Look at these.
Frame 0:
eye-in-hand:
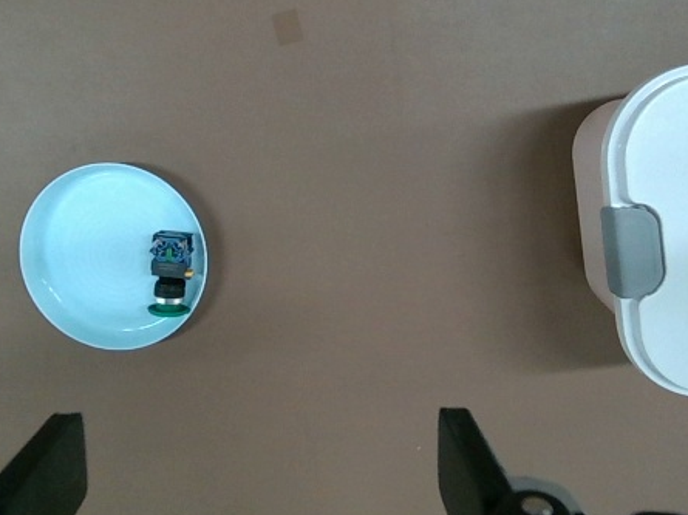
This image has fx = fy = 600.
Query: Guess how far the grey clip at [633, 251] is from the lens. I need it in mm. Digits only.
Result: 407
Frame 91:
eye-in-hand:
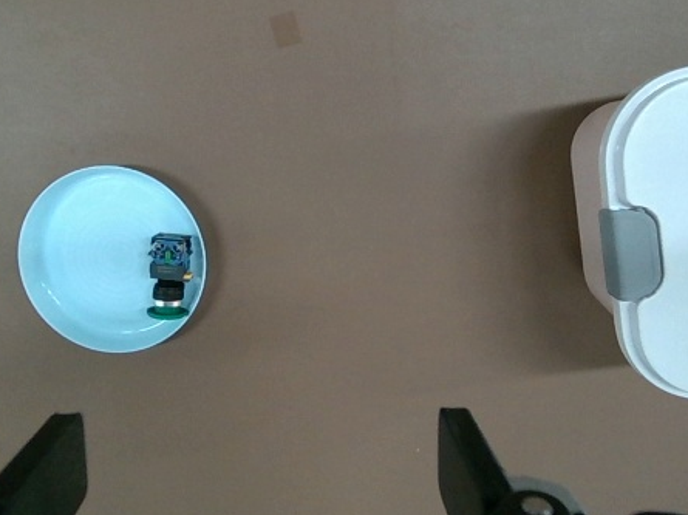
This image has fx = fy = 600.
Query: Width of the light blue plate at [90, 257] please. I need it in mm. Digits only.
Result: 186
